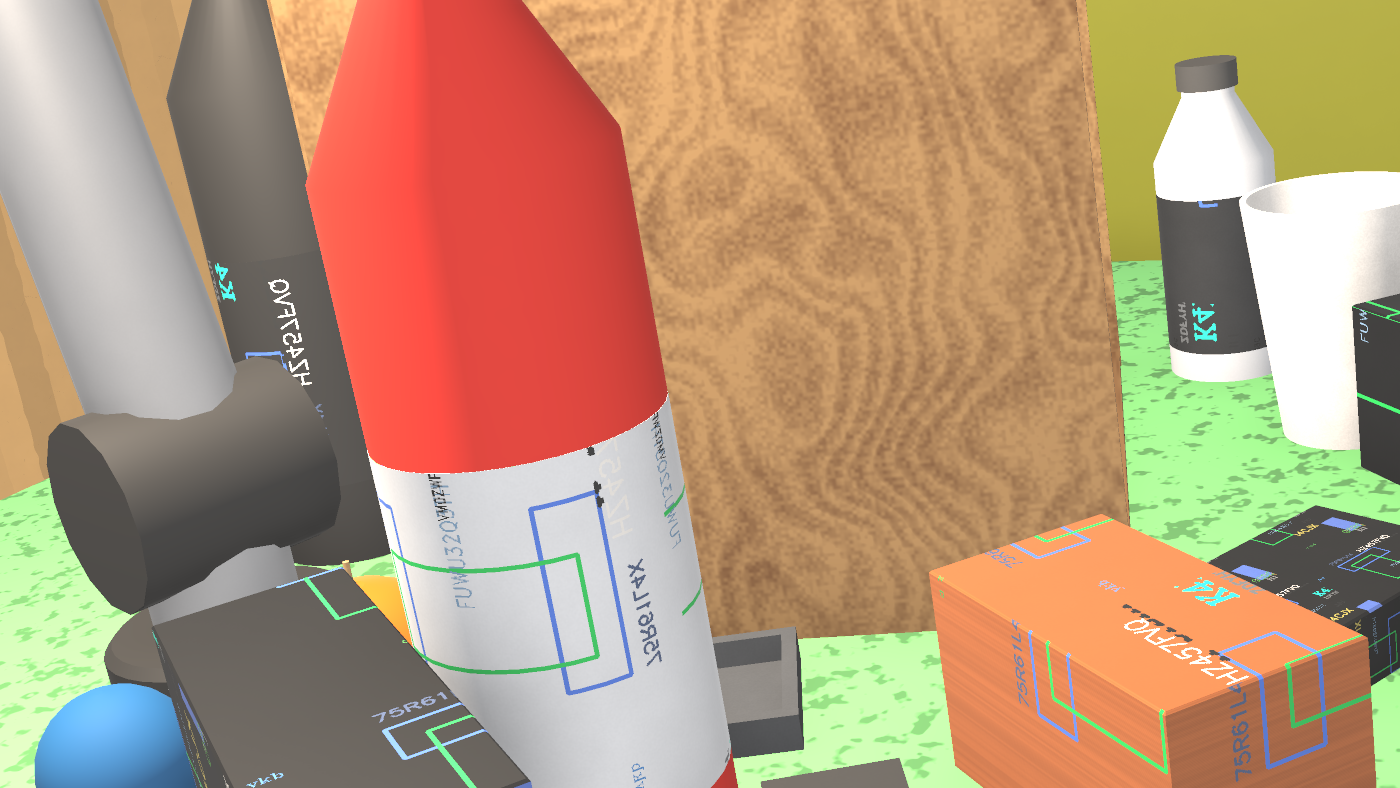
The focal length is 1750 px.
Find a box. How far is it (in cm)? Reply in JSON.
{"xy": [1143, 671], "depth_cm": 47.5}
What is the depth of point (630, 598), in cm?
48.6
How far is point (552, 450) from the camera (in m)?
0.467
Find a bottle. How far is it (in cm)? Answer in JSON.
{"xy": [1210, 225], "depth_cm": 87.9}
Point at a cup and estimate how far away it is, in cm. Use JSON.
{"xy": [1321, 290], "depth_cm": 76.2}
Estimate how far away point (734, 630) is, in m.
0.701
